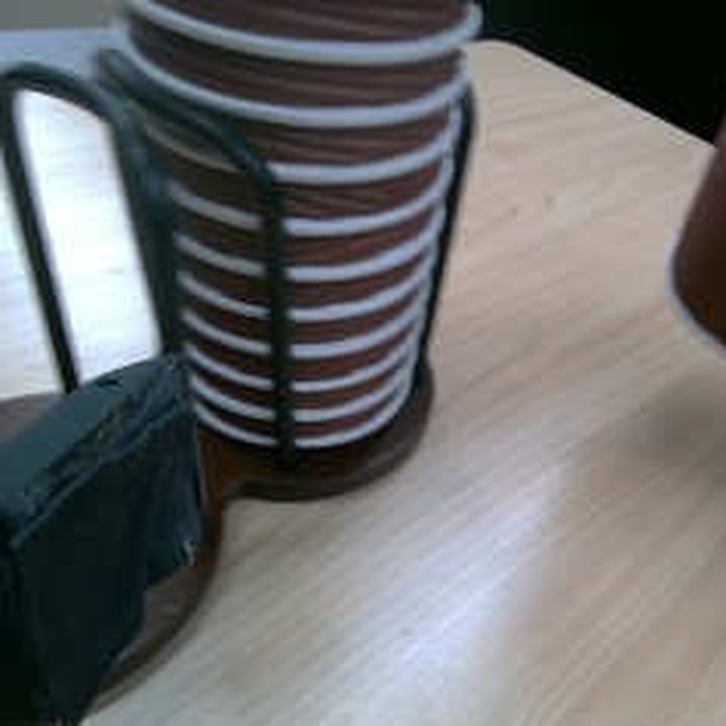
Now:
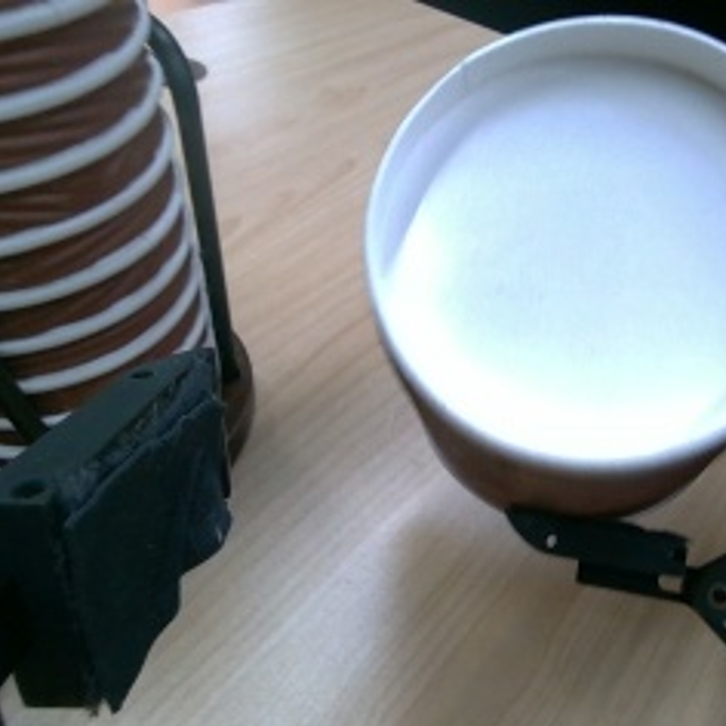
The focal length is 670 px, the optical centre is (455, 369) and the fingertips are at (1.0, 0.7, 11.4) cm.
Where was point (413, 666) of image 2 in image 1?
[571, 674]
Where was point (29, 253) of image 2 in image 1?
[341, 237]
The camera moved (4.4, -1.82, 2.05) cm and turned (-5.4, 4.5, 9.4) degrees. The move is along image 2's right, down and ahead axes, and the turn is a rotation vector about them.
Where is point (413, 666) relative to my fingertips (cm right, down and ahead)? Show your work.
Match in image 1: (571, 674)
Lens distortion: small
Corrected for the turn = (571, 674) rotated by (5.4, -4.5, -9.4) degrees = (555, 580)
Shift in x = 555 - 413 = 142 px
Pixels from centre = 555 - 455 = 100 px
Depth = (focal length · move right - pixels from centre · move ahead) / shift = (670 · 4.4 - 100 · 2.05) / 142 = (2948 - 205) / 142 = 2743 / 142 = 19.3 cm
Right of the camera = (x - centre x) · depth / focal length = (413 - 455) · 19.3 / 670 = -1.2 cm
Down from the camera = (y - centre y) · depth / focal length = (666 - 369) · 19.3 / 670 = 8.6 cm
From the fingertips = (right, down, depth) - fingertips = (-1.2, 8.6, 19.3) - (1.0, 0.7, 11.4) = (-2.2, 7.9, 7.9) cm
Between the fingers? no
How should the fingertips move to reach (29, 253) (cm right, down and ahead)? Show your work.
Match in image 1: (341, 237)
Lens distortion: small
Corrected for the turn = (341, 237) rotated by (5.4, -4.5, -9.4) degrees = (257, 193)
Shift in x = 257 - 29 = 228 px
Pixels from centre = 257 - 455 = -198 px
Depth = (focal length · move right - pixels from centre · move ahead) / shift = (670 · 4.4 - (-198) · 2.05) / 228 = (2948 - (-405.9)) / 228 = 3353.9 / 228 = 14.7 cm
Right of the camera = (x - centre x) · depth / focal length = (29 - 455) · 14.7 / 670 = -9.3 cm
Down from the camera = (y - centre y) · depth / focal length = (253 - 369) · 14.7 / 670 = -2.5 cm
From the fingertips = (right, down, depth) - fingertips = (-9.3, -2.5, 14.7) - (1.0, 0.7, 11.4) = (-10.3, -3.2, 3.3) cm
Between the fingers? no
